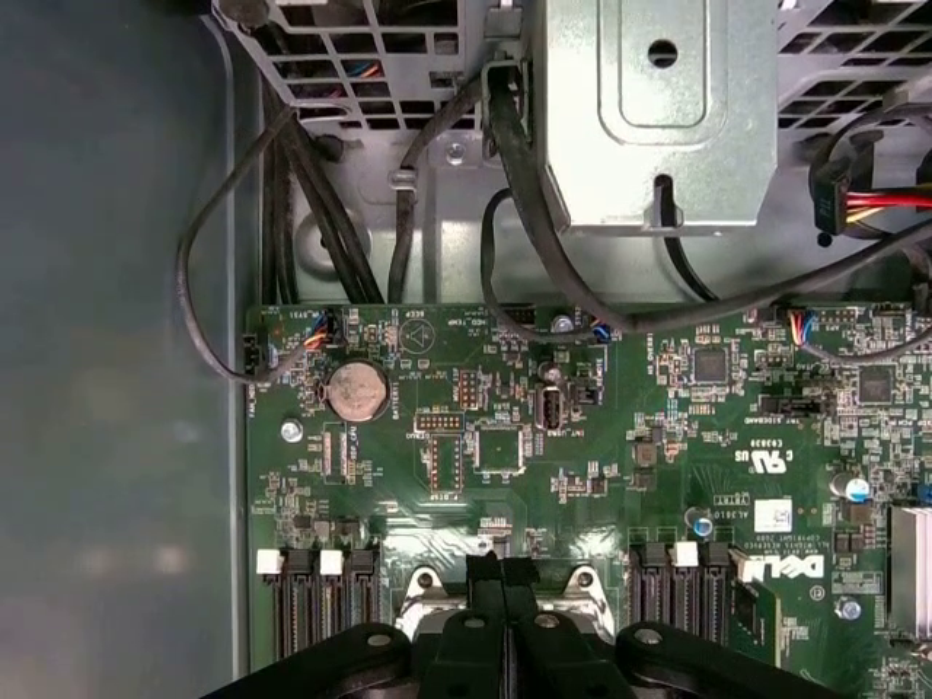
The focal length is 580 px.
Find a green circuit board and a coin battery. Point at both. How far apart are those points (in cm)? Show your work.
Green circuit board: pixel (612, 437), depth ≈ 20.0 cm
Coin battery: pixel (356, 391), depth ≈ 19.5 cm
Gap in the image plane ≈ 9.0 cm
Depth gap = 20.0 - 19.5 = 0.5 cm
Straight-line distance = √(gap in the image plane² + depth gap²) = √(9.0² + 0.5²) = 9.0 cm
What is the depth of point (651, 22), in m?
0.12
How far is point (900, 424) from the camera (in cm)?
19.9
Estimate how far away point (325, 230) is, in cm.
20.7
